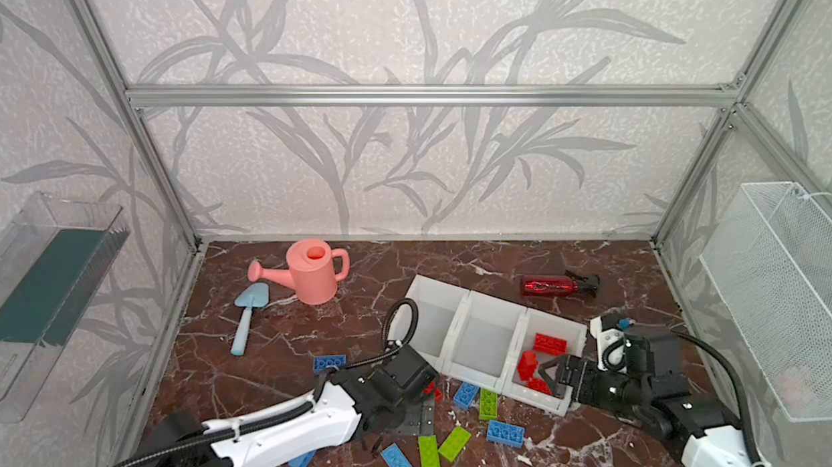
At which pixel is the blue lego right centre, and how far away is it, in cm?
(497, 431), 89.8 cm
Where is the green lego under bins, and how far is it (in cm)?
(488, 397), 93.9 cm
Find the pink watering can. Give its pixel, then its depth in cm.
(315, 270), 102.6 cm
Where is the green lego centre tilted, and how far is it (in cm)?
(453, 443), 89.3 cm
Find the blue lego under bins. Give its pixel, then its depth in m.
(464, 395), 0.942 m
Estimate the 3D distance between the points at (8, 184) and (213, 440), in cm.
54.7
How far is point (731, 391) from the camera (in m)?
1.017
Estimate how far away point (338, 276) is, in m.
1.130
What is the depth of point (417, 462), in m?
0.869
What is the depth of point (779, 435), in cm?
89.8
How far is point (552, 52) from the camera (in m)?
0.925
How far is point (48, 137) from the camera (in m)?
0.790
